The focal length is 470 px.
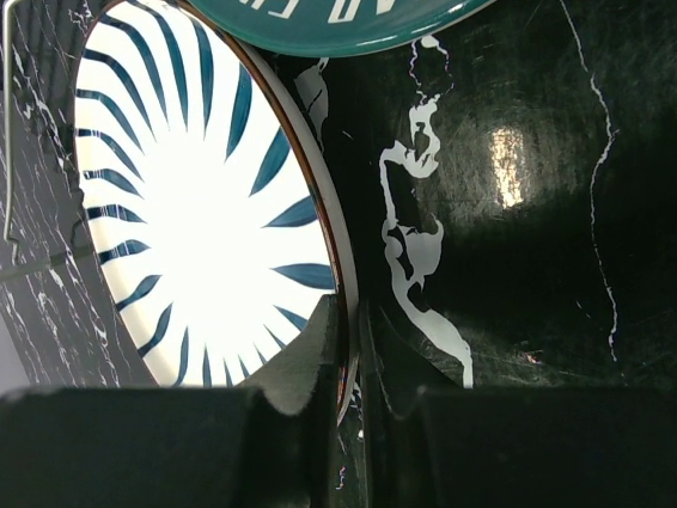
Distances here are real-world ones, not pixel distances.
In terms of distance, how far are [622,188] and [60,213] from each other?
37.4cm

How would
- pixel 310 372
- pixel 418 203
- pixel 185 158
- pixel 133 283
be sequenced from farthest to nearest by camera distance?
1. pixel 133 283
2. pixel 185 158
3. pixel 418 203
4. pixel 310 372

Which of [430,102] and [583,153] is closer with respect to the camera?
[583,153]

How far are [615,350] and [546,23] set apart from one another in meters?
0.079

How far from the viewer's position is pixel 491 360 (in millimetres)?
138

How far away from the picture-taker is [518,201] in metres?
0.117

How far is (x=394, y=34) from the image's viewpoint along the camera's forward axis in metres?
0.099

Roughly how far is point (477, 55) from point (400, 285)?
7.3 centimetres

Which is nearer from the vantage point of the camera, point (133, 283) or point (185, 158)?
point (185, 158)

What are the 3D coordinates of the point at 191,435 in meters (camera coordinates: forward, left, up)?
(0.032, 0.010, -0.012)

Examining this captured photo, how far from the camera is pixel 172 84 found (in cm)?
18.5

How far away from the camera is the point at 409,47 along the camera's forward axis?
123 millimetres

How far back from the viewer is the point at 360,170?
0.149m

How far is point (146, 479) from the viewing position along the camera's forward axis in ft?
0.100

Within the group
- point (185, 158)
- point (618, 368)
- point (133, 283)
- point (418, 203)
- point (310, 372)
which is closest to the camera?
point (310, 372)

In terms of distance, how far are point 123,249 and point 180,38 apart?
0.137 meters

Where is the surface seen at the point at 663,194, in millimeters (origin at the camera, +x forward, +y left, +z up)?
(95, -69, 13)

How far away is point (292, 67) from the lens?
15.4cm

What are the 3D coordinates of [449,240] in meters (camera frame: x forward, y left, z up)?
(0.135, -0.032, 0.004)

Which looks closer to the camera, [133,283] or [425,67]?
[425,67]

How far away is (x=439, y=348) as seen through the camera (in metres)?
0.150

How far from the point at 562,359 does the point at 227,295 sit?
143mm

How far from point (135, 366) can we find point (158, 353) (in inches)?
3.93
